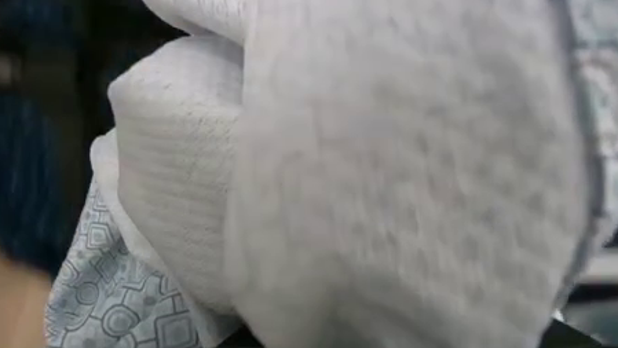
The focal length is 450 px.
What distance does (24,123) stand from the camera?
0.404 m

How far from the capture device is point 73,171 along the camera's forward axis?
208 millimetres

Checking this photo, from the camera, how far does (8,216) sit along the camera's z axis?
0.385 meters

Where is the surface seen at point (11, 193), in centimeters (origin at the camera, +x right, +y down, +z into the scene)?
(-24.4, 1.6, 38.9)

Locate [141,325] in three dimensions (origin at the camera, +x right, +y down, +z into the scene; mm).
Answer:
(-46, 42, 127)

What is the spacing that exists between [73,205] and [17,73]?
6.6 centimetres

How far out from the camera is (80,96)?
0.208 m

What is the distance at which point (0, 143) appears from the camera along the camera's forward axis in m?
0.407

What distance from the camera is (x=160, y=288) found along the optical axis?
12.6 centimetres

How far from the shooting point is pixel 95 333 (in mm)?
127

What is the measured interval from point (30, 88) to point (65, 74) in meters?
0.019

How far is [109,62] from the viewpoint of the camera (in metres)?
0.207

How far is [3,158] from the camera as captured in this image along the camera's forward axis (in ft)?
1.316

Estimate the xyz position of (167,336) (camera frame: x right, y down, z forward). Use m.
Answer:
(-0.039, 0.045, 0.127)
